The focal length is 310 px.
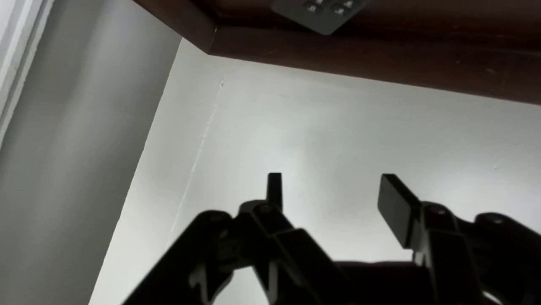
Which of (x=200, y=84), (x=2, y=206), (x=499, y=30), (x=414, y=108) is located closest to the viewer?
(x=499, y=30)

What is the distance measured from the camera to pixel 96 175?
4.717 feet

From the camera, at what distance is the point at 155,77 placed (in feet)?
5.25

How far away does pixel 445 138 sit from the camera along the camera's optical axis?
32.5cm

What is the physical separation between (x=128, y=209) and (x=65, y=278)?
3.921 feet

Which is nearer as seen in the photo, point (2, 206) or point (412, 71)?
point (412, 71)

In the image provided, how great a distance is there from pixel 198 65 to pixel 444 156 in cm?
39.6

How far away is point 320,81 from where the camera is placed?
0.41 m

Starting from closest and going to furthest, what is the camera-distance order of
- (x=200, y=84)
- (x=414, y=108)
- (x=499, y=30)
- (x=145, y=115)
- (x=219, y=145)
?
(x=499, y=30) < (x=414, y=108) < (x=219, y=145) < (x=200, y=84) < (x=145, y=115)

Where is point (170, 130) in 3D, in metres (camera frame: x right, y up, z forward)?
(-0.176, 0.040, 0.535)

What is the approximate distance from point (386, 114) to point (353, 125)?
39mm

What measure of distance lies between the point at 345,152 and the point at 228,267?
0.929ft

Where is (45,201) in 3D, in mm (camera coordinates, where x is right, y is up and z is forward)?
(-936, -195, 1277)

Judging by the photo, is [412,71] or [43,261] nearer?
[412,71]

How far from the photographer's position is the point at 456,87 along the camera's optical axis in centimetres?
21.6

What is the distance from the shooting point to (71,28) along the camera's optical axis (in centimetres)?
123.2

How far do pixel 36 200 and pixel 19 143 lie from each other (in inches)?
9.52

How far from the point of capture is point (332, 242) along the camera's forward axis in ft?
1.21

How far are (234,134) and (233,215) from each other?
0.12m

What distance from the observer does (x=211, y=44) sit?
319 mm

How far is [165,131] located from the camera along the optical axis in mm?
541

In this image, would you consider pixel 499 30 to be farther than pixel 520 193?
No

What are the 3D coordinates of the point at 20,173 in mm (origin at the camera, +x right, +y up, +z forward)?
(-963, -75, 1187)
